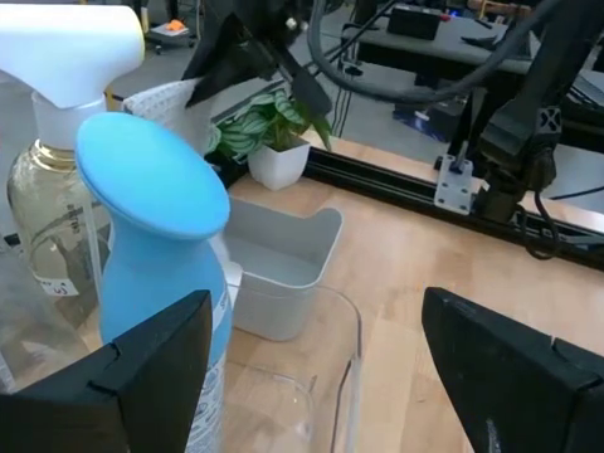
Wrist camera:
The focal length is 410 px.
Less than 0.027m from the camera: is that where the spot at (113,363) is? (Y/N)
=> N
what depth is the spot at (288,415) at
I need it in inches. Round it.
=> Estimated at 13in.
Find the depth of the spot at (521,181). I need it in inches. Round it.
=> 22in.
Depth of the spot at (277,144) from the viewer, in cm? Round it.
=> Maybe 56cm.
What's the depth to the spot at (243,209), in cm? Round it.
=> That's 48cm.
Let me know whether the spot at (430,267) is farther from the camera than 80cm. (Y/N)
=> N
